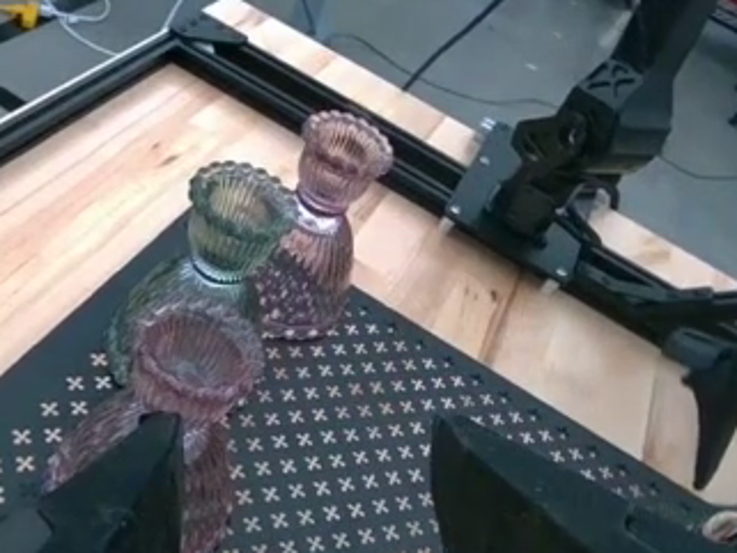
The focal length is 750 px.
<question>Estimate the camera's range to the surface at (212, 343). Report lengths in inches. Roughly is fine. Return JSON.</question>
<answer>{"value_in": 8}</answer>
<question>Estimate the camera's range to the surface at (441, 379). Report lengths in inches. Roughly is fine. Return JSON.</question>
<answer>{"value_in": 14}</answer>
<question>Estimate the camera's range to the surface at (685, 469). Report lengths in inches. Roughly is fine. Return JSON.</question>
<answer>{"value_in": 24}</answer>
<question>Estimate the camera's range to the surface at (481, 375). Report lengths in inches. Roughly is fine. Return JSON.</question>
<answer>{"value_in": 15}</answer>
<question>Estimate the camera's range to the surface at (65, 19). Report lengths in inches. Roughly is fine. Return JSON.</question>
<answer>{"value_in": 91}</answer>
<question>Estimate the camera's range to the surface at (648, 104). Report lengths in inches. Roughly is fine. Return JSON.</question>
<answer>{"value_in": 24}</answer>
